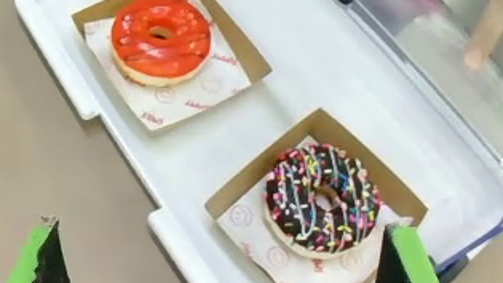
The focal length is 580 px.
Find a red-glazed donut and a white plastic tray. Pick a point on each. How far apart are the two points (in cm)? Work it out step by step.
Red-glazed donut: pixel (162, 39), depth ~ 52.8 cm
White plastic tray: pixel (353, 79), depth ~ 55.5 cm
Gap in the image plane ~ 18.8 cm
Depth gap = 55.5 - 52.8 = 2.7 cm
Straight-line distance = sqrt(gap in the image plane**2 + depth gap**2) = sqrt(18.8**2 + 2.7**2) = 19.0 cm
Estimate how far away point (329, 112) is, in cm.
52.7
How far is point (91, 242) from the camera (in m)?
0.434
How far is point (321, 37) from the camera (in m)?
0.578
